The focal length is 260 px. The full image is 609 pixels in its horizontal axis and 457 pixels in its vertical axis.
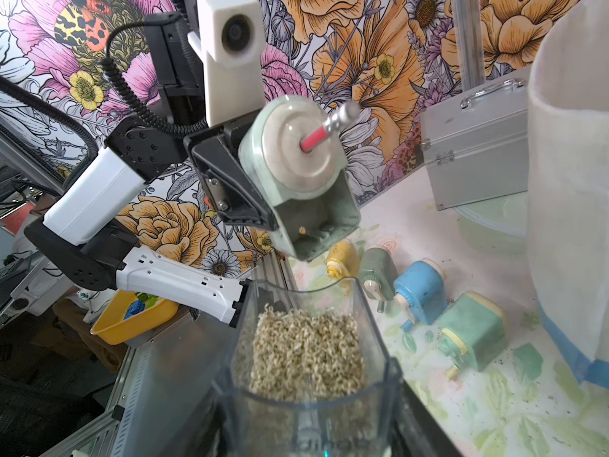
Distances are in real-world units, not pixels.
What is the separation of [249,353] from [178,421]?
587mm

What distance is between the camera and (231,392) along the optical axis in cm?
7.6

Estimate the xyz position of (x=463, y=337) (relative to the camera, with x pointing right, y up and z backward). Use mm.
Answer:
(197, -126, -308)

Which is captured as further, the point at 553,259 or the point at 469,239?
the point at 469,239

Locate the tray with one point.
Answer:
(373, 328)

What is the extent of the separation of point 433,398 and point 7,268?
785 mm

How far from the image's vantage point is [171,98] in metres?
0.25

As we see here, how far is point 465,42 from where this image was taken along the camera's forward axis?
2.179 feet

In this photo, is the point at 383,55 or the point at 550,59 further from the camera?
the point at 383,55

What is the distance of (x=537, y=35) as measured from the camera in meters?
0.55

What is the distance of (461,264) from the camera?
0.46 m

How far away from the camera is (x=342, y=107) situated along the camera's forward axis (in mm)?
104

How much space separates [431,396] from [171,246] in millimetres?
678

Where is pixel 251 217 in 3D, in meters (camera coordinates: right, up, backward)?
(-0.037, 0.007, -0.183)

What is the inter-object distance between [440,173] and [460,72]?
0.37 metres

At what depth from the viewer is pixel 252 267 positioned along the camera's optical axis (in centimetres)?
79.4

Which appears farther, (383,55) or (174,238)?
(174,238)

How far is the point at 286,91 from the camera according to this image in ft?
2.05
